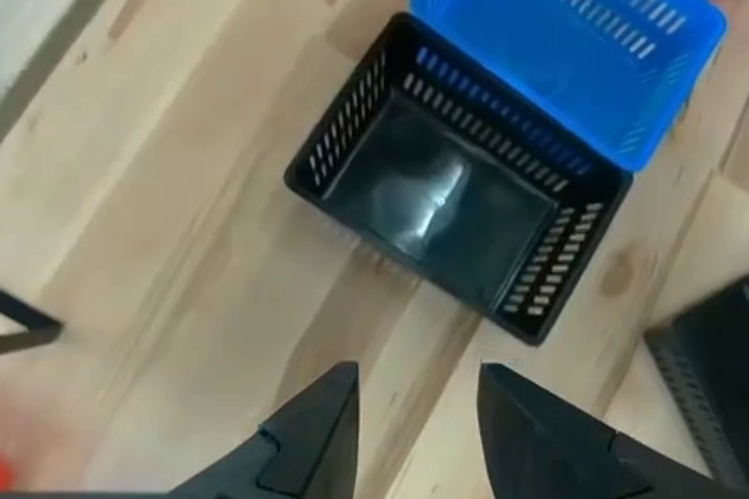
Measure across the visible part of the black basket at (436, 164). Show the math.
Actual size ~ 15.4 cm
Edge pixels: (339, 94), (586, 262)
Apparent size = sqrt((586 - 339)**2 + (262 - 94)**2) = 299 px
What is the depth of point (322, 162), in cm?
29.3
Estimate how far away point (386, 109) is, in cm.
33.0
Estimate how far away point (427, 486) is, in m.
0.321
